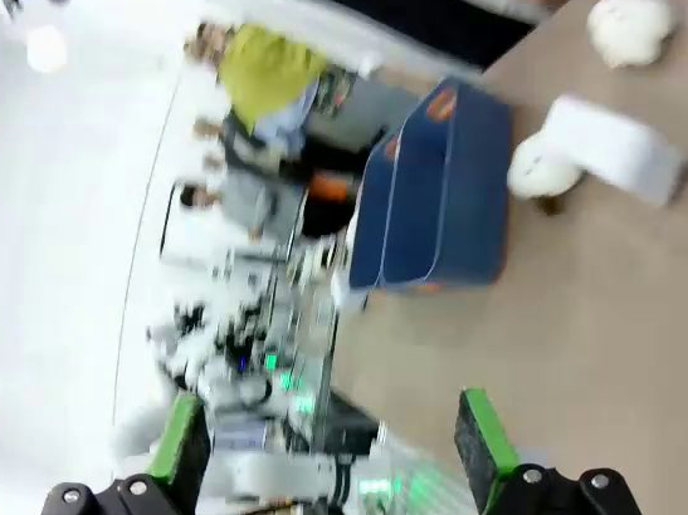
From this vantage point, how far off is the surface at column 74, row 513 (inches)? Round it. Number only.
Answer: 3
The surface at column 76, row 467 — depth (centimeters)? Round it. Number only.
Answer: 330
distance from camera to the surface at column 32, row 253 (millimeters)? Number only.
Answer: 3353
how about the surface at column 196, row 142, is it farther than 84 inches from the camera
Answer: yes
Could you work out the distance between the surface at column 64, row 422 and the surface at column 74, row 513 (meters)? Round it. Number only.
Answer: 4.25
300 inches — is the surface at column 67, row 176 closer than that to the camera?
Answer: yes
